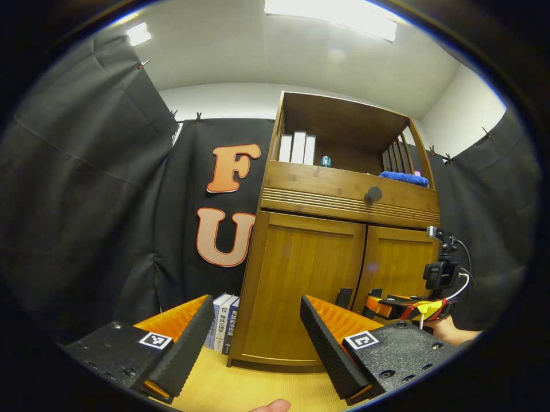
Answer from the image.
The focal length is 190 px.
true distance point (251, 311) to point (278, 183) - 0.386 meters
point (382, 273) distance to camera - 0.415 meters
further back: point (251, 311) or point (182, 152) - point (182, 152)
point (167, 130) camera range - 0.934 meters
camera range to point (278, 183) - 0.477 meters
